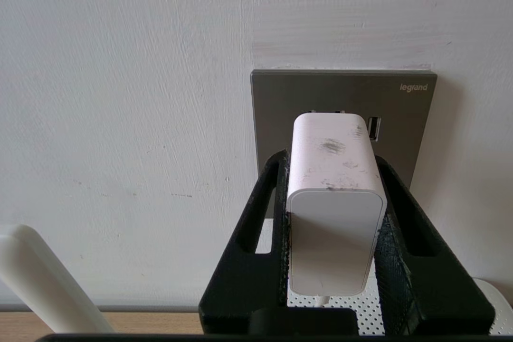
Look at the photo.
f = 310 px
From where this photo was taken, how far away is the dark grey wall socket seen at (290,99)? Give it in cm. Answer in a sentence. The dark grey wall socket seen at (290,99) lies at roughly 14.4 centimeters from the camera.
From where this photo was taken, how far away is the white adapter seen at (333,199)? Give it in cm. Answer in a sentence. The white adapter seen at (333,199) lies at roughly 8.7 centimeters from the camera.
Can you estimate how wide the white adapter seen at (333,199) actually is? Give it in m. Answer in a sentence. A grasp on the white adapter seen at (333,199) requires a jaw opening of about 0.029 meters.
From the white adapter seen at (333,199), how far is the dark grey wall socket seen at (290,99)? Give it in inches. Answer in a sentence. Measured in 3D, the distance from the white adapter seen at (333,199) to the dark grey wall socket seen at (290,99) is 2.9 inches.
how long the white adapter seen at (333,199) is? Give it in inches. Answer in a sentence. The actual length of the white adapter seen at (333,199) is close to 2.7 inches.
